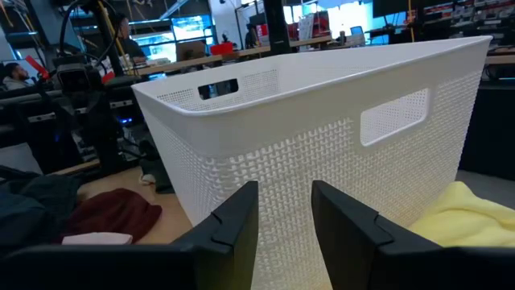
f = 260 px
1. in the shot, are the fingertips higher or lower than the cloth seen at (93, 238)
Higher
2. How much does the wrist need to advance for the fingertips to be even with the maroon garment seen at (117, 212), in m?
0.283 meters
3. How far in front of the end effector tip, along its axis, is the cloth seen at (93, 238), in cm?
21.3 centimeters
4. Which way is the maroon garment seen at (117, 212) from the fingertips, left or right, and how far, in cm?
25.8 centimeters to the left
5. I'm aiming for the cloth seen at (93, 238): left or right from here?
Left
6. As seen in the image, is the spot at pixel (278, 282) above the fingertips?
No
